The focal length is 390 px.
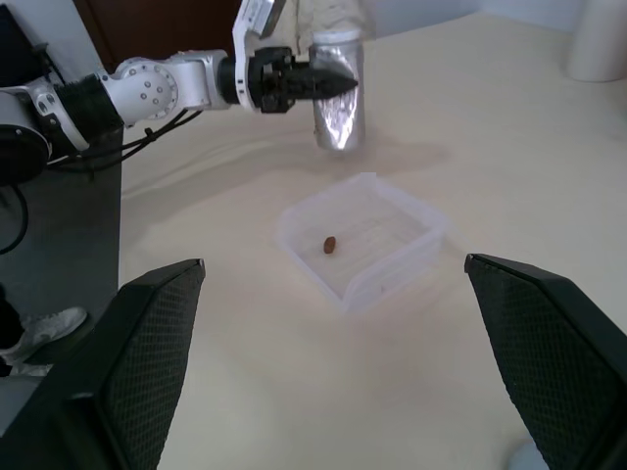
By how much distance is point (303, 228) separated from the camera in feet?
1.228

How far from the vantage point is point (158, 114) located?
1.332 feet

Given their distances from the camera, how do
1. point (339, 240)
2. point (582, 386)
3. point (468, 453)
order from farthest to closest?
point (339, 240)
point (468, 453)
point (582, 386)

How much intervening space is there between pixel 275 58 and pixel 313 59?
37 millimetres

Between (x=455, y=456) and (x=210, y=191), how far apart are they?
14.00 inches

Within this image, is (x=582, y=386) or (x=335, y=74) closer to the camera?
(x=582, y=386)

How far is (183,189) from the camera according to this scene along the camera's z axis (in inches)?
18.25

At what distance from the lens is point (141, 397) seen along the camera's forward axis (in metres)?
0.065

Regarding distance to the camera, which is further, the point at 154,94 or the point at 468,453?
the point at 154,94

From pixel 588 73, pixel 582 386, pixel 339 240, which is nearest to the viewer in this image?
pixel 582 386

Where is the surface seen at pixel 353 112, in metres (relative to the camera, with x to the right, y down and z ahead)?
(0.049, -0.126, 0.405)

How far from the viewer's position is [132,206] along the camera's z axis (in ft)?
1.484

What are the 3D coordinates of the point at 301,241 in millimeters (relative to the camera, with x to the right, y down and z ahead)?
(-5, 9, 360)

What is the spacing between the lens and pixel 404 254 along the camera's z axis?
30.3 cm

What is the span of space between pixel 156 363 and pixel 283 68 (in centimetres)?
36.7

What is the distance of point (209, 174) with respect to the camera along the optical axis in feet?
1.569

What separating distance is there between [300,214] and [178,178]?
198 mm

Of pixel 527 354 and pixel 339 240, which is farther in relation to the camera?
pixel 339 240

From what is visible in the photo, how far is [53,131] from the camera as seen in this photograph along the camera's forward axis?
355 millimetres

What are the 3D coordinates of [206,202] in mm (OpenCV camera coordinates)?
(-113, -34, 435)

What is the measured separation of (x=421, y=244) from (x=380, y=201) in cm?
9.1

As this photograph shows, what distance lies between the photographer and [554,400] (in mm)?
68

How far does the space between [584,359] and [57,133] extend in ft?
1.377
